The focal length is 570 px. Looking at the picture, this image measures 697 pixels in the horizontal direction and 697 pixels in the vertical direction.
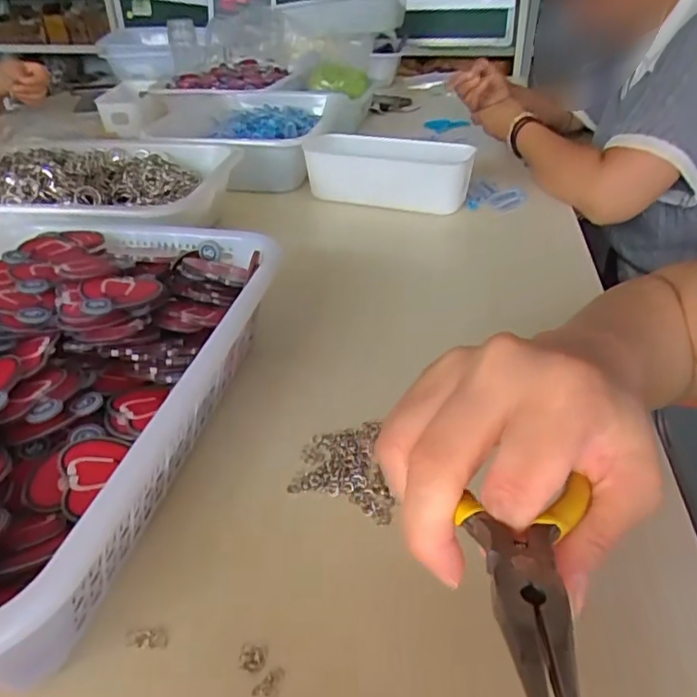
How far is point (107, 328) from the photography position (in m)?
0.36

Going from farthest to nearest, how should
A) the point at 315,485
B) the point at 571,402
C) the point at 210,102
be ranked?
the point at 210,102
the point at 315,485
the point at 571,402

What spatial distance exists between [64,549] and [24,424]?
0.437ft

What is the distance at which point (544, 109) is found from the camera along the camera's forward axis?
1.06 metres

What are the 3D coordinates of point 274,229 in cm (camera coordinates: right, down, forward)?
(-8.3, -13.3, 63.3)

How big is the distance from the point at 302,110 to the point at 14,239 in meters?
0.58

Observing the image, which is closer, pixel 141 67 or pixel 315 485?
pixel 315 485

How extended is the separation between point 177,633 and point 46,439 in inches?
5.37

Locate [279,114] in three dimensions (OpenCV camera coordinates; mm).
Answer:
(-111, -378, 917)

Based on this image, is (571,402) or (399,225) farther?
(399,225)

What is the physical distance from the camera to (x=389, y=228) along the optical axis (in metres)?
0.70

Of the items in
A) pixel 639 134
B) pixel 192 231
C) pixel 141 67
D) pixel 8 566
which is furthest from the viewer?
pixel 141 67

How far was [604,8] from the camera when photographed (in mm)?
803

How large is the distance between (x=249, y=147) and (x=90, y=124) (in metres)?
0.69

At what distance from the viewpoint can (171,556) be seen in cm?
30.9

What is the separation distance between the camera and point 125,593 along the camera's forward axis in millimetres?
287

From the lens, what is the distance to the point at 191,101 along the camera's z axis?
1025 mm

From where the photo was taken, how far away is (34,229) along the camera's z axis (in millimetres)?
484

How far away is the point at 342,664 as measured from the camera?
25.4 centimetres

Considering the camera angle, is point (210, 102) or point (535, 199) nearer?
point (535, 199)

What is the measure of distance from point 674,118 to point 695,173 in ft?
0.24

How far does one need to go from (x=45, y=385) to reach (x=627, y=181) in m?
0.65

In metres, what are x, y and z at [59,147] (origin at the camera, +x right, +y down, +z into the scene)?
(-0.370, -0.257, 0.724)
